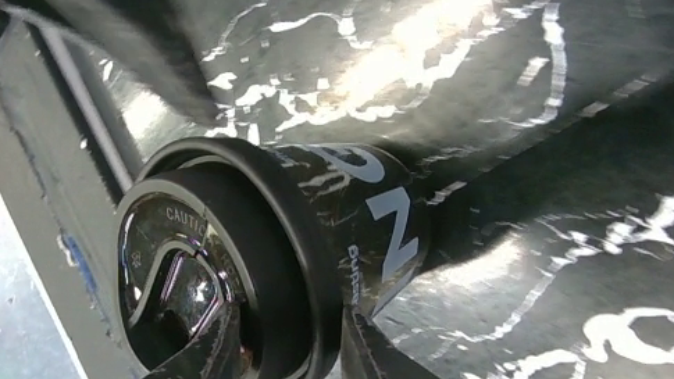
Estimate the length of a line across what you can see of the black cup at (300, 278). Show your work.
Real size ~ 9.7 cm
Edges: (118, 270), (406, 283)
Apparent size = sqrt((406 - 118)**2 + (283 - 270)**2) = 288 px
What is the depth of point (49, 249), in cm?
39.6
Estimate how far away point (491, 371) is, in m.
0.225
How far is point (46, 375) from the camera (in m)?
0.447
